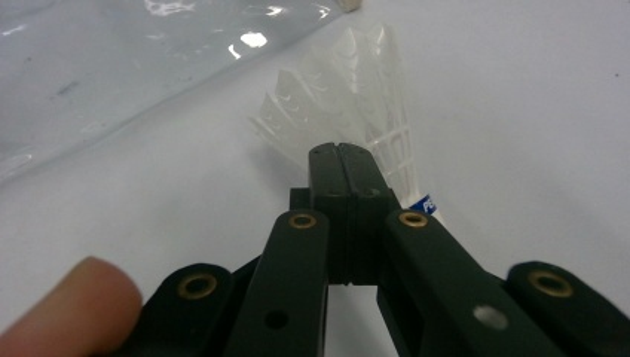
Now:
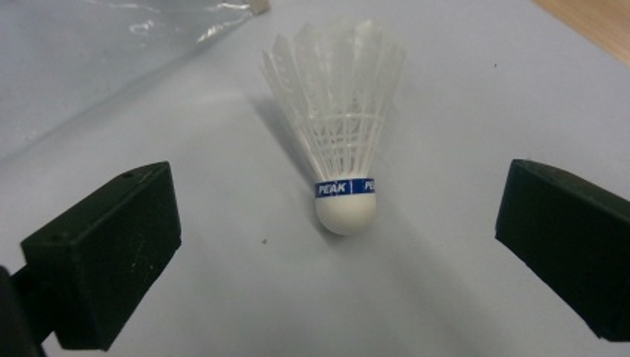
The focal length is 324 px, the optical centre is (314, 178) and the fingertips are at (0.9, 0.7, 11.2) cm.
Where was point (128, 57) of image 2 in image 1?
[211, 49]
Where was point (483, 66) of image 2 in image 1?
[602, 75]
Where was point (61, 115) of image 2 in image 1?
[140, 103]
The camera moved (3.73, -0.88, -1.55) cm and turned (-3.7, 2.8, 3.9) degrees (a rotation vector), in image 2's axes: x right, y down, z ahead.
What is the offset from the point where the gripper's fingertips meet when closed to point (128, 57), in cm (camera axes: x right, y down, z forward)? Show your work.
In image 1: (211, 49)
Lens distortion: small
Without the rotation = (211, 49) rotated by (3.7, -2.8, -3.9) degrees = (180, 30)
Parallax in x = 180 - 128 = 52 px
Pixels from centre = 180 - 314 = -134 px
Depth = (focal length * move right - pixels from centre * move ahead) / parallax = (324 * 3.73 - (-134) * (-1.55)) / 52 = (1208.52 - 207.7) / 52 = 1000.82 / 52 = 19.2 cm
Right of the camera = (x - centre x) * depth / focal length = (128 - 314) * 19.2 / 324 = -11.0 cm
Down from the camera = (y - centre y) * depth / focal length = (57 - 178) * 19.2 / 324 = -7.2 cm
Offset = (right, down, depth) - fingertips = (-11.0, -7.2, 19.2) - (0.9, 0.7, 11.2) = (-11.9, -7.9, 8.0) cm
If I closed now, would that point be between the fingertips? no
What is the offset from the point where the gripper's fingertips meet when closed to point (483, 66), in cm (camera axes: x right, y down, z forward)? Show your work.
In image 1: (602, 75)
Lens distortion: small
Without the rotation = (602, 75) rotated by (3.7, -2.8, -3.9) degrees = (573, 37)
Parallax in x = 573 - 483 = 90 px
Pixels from centre = 573 - 314 = 259 px
Depth = (focal length * move right - pixels from centre * move ahead) / parallax = (324 * 3.73 - 259 * (-1.55)) / 90 = (1208.52 - (-401.45)) / 90 = 1609.97 / 90 = 17.9 cm
Right of the camera = (x - centre x) * depth / focal length = (483 - 314) * 17.9 / 324 = 9.3 cm
Down from the camera = (y - centre y) * depth / focal length = (66 - 178) * 17.9 / 324 = -6.2 cm
Offset = (right, down, depth) - fingertips = (9.3, -6.2, 17.9) - (0.9, 0.7, 11.2) = (8.4, -6.9, 6.7) cm
If I closed now, would that point be between the fingertips? no
